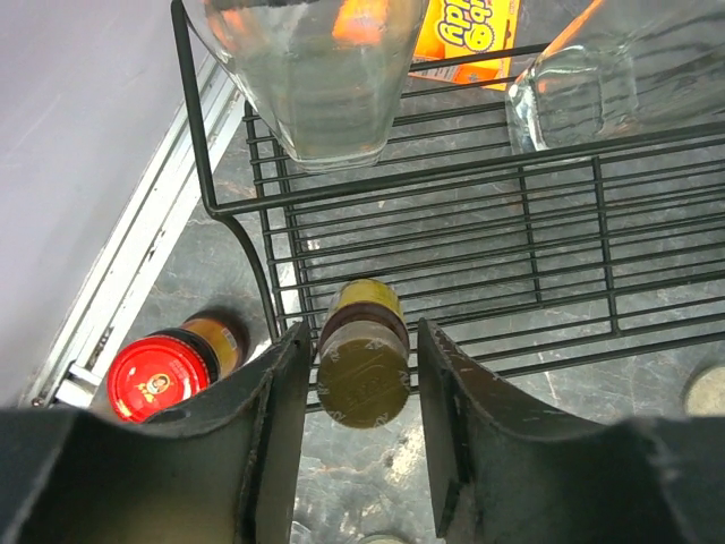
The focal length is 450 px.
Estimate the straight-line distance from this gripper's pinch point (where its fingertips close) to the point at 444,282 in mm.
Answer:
284

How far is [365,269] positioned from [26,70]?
0.282 metres

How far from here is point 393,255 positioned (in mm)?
420

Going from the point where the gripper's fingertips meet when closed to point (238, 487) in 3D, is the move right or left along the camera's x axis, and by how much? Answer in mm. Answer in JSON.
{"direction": "left", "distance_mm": 17}

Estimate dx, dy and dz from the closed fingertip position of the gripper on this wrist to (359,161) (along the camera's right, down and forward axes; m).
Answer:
(-0.003, -0.077, 0.081)

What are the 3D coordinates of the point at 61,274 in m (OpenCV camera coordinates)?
(-0.293, 0.002, 0.418)

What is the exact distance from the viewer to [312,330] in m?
0.409

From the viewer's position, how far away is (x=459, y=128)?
16.19 inches

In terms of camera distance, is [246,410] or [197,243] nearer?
[246,410]

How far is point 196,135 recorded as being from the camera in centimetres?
16.8

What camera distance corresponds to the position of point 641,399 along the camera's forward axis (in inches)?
17.30

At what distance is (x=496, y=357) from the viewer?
1.403ft

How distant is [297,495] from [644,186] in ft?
1.481

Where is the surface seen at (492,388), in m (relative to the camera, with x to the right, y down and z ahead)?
(0.025, 0.023, 0.089)

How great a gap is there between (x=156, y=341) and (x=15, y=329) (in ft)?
0.687

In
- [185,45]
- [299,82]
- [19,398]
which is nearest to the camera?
[299,82]

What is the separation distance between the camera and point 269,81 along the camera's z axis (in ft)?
0.404

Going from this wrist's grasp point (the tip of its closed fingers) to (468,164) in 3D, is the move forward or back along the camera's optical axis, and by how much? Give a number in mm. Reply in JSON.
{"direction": "forward", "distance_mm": 28}

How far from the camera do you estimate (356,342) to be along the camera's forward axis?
133mm

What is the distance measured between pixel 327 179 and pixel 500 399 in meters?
0.355

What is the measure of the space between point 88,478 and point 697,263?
20.53 inches

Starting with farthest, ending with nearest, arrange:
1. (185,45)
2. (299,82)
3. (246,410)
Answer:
(185,45)
(299,82)
(246,410)

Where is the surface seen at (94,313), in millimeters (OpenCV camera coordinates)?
(-282, 41, 452)

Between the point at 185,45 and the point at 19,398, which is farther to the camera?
the point at 19,398

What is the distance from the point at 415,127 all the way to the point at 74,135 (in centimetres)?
28.0

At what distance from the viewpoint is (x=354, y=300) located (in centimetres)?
16.7

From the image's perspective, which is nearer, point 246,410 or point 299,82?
point 246,410
